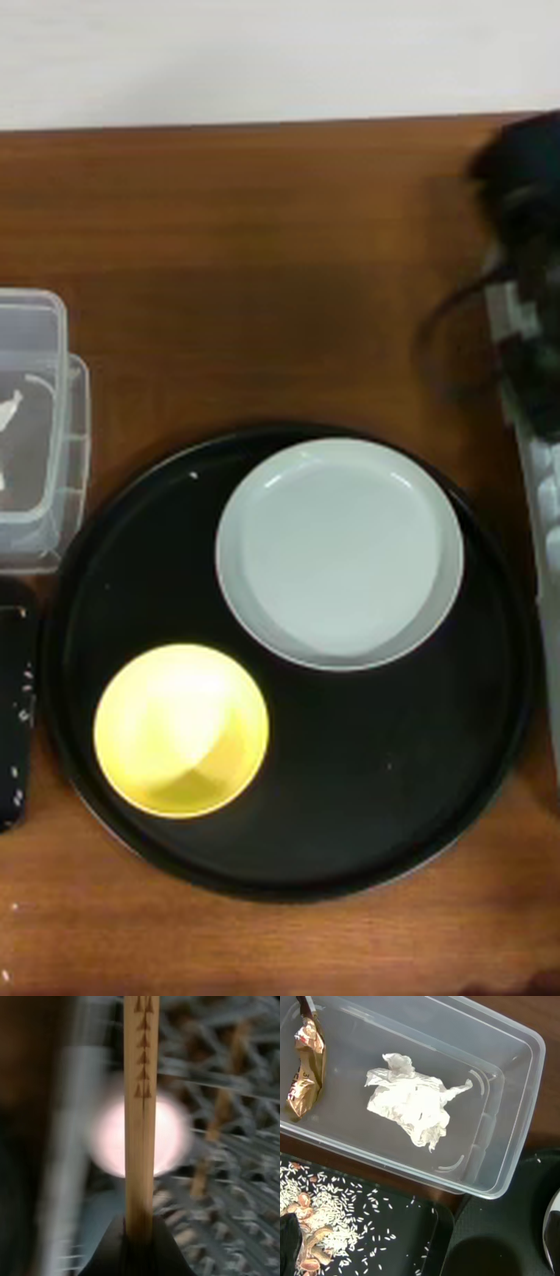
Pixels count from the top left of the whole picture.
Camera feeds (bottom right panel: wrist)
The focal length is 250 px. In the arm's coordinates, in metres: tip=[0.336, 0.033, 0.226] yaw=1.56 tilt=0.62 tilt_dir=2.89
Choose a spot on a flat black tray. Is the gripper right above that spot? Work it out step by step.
Flat black tray: pixel (408, 1237)
Where the gripper would land: (392, 1189)
Error right in the image ≈ 0.023 m
Error up in the image ≈ -0.061 m
Image right, in the arm's axes = (cos(yaw), sin(yaw)) = (cos(1.56), sin(1.56)) = (0.011, 1.000)
Image up, in the arm's axes = (-sin(yaw), cos(yaw)) = (-1.000, 0.011)
Move = error right × image right + error up × image up = 0.023 × (0.011, 1.000) + (-0.061) × (-1.000, 0.011) = (0.061, 0.022) m
Target = tip + move = (0.336, 0.033) + (0.061, 0.022) = (0.397, 0.055) m
Distance to move = √(0.061² + 0.022²) = 0.065 m
Lined up (within 0.02 m)? 0.065 ≥ 0.02, so no
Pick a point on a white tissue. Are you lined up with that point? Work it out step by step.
White tissue: pixel (412, 1105)
Where the gripper would land: (392, 1189)
Error right in the image ≈ 0.019 m
Error up in the image ≈ 0.099 m
Image right, in the arm's axes = (cos(yaw), sin(yaw)) = (cos(1.56), sin(1.56)) = (0.011, 1.000)
Image up, in the arm's axes = (-sin(yaw), cos(yaw)) = (-1.000, 0.011)
Move = error right × image right + error up × image up = 0.019 × (0.011, 1.000) + 0.099 × (-1.000, 0.011) = (-0.099, 0.020) m
Target = tip + move = (0.336, 0.033) + (-0.099, 0.020) = (0.237, 0.053) m
Distance to move = √((-0.099)² + 0.020²) = 0.101 m
Lined up (within 0.02 m)? 0.101 ≥ 0.02, so no
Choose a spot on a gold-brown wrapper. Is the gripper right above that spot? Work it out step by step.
Gold-brown wrapper: pixel (303, 1070)
Where the gripper would land: (392, 1189)
Error right in the image ≈ -0.108 m
Error up in the image ≈ 0.138 m
Image right, in the arm's axes = (cos(yaw), sin(yaw)) = (cos(1.56), sin(1.56)) = (0.011, 1.000)
Image up, in the arm's axes = (-sin(yaw), cos(yaw)) = (-1.000, 0.011)
Move = error right × image right + error up × image up = -0.108 × (0.011, 1.000) + 0.138 × (-1.000, 0.011) = (-0.139, -0.106) m
Target = tip + move = (0.336, 0.033) + (-0.139, -0.106) = (0.197, -0.073) m
Distance to move = √((-0.139)² + (-0.106)²) = 0.175 m
Lined up (within 0.02 m)? 0.175 ≥ 0.02, so no
